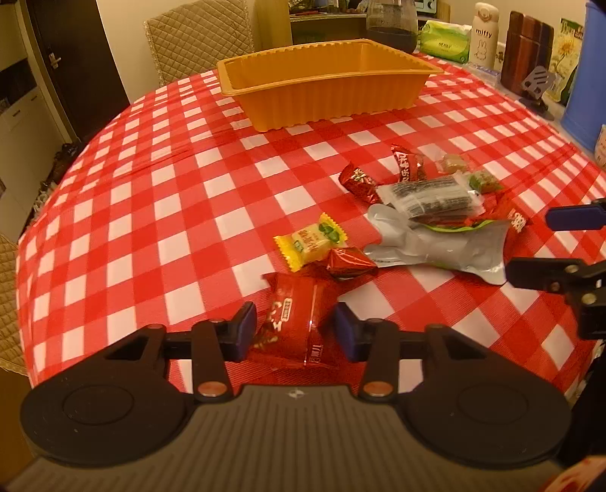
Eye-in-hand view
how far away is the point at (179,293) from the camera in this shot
193 millimeters

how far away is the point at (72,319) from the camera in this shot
181 millimeters

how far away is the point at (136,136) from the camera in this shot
378 millimeters

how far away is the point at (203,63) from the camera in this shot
975 millimeters

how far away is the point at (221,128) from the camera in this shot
338 millimeters

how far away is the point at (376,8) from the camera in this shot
468 millimeters

